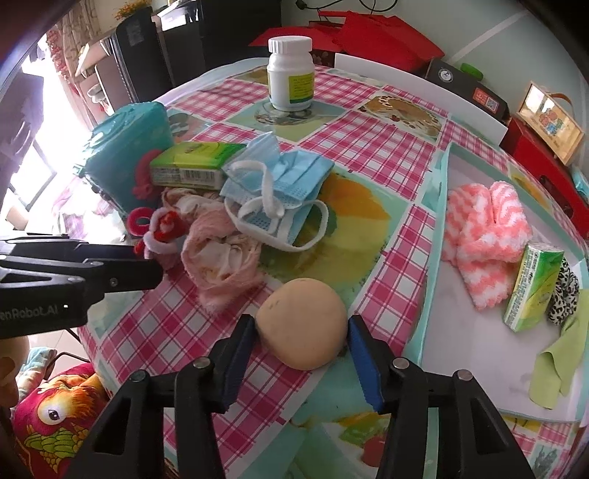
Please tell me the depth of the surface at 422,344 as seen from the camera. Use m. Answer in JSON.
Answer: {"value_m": 0.089}
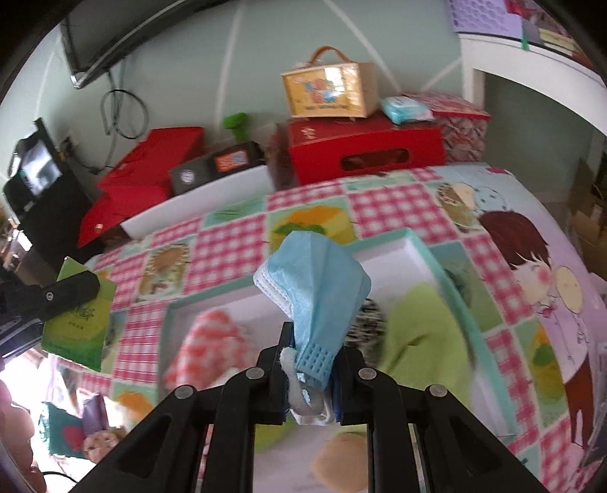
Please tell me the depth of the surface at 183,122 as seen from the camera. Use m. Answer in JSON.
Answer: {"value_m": 0.536}
